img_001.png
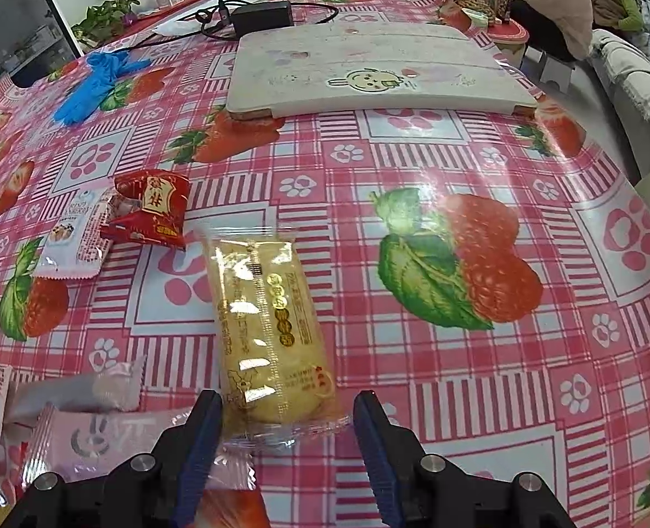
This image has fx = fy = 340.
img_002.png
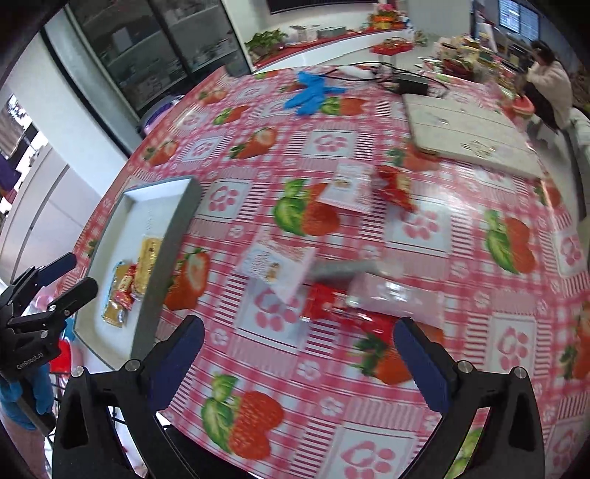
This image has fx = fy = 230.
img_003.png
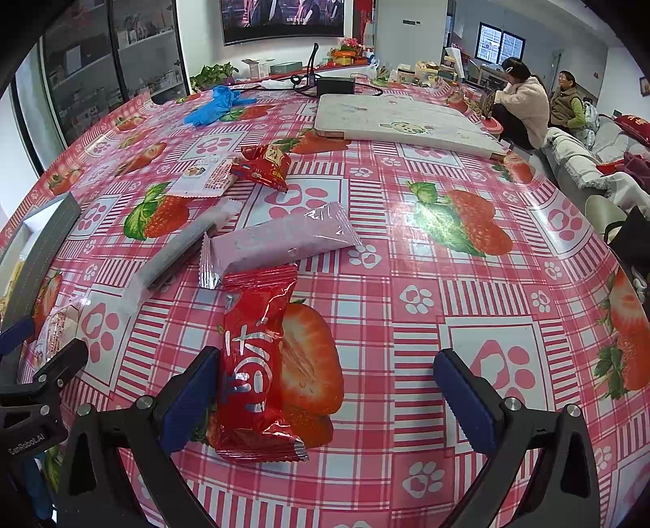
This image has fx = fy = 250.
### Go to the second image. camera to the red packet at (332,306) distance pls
The red packet at (332,306) sits about 18.1 cm away.

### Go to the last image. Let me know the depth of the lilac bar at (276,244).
Somewhere near 13.5 cm.

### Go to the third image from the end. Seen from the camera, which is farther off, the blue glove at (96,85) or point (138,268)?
The blue glove at (96,85).

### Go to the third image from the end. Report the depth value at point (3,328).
It's about 14.5 cm away.

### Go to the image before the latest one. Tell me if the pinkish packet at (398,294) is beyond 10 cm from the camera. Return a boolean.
True

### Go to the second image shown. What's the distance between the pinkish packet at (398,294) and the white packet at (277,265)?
Close to 11.1 cm.

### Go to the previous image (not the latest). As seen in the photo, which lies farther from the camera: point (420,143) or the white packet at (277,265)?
That would be point (420,143).

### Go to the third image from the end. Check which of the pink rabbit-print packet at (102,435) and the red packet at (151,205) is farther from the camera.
That would be the red packet.

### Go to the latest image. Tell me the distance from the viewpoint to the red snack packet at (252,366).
Somewhere near 8.9 cm.

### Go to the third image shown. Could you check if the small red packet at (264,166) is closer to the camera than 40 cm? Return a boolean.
True

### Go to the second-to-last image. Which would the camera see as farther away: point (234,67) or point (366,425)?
Point (234,67) is the more distant one.

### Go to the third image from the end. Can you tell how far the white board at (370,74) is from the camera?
The camera is 23.2 cm from the white board at (370,74).

